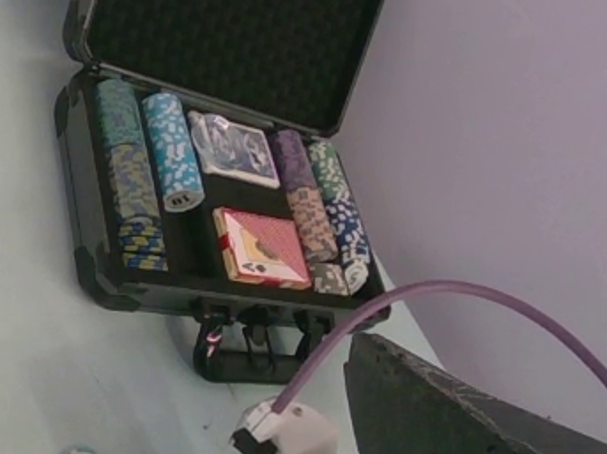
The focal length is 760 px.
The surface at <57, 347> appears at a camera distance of 53.8 cm.
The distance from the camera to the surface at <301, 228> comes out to 73.4 cm.
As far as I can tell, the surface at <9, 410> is 48.5 cm from the camera.
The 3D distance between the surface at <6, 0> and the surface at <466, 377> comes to 65.0 cm.
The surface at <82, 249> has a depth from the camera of 57.7 cm.
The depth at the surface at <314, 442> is 44.4 cm.
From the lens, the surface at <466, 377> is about 93.0 cm away.
